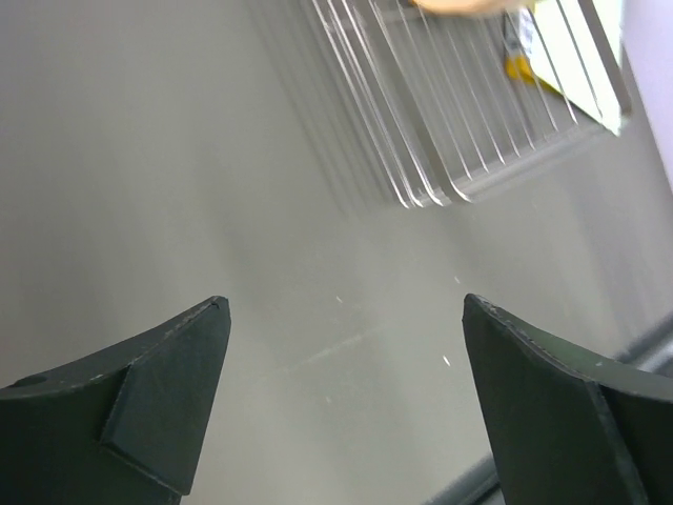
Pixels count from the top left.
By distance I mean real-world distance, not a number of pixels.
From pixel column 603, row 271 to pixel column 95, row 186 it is 627mm.
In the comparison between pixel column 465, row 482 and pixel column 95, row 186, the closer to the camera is pixel column 95, row 186.
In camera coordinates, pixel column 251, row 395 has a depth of 349mm.
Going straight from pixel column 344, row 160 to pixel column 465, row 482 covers 362mm.
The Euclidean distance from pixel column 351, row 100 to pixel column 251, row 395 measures 305mm.
